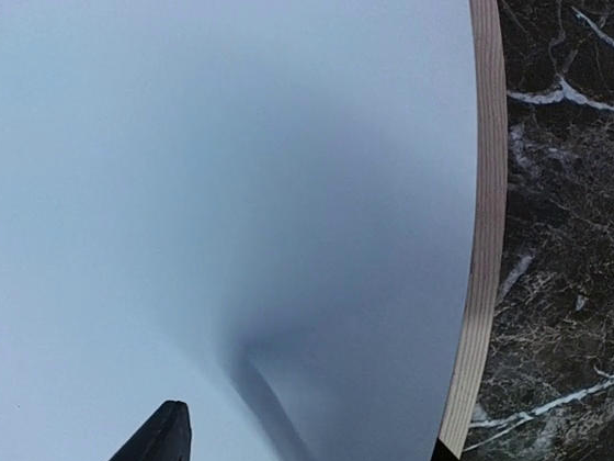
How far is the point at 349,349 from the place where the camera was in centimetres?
12.0

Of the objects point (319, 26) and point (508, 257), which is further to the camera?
point (508, 257)

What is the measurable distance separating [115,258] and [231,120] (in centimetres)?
6.8

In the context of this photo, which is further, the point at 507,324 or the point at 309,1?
the point at 507,324

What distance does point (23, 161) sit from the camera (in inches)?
5.10

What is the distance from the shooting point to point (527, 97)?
0.14 meters

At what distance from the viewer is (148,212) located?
127 mm

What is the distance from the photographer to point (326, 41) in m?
0.12

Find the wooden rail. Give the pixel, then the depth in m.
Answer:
(478, 240), 0.133 m

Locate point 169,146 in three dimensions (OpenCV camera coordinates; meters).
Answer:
(-0.048, -0.030, 0.125)

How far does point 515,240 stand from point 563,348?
6.9 cm

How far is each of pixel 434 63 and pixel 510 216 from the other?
0.08m

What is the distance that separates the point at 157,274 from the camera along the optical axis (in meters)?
0.13

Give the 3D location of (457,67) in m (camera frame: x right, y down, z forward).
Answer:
(0.053, -0.056, 0.116)

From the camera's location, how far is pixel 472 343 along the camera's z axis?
139 millimetres

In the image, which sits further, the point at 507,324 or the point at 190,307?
the point at 507,324

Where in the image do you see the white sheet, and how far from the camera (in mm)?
(216, 184), 124 mm

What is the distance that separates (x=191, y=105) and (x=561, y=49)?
0.17 meters

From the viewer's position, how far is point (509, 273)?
15.4cm
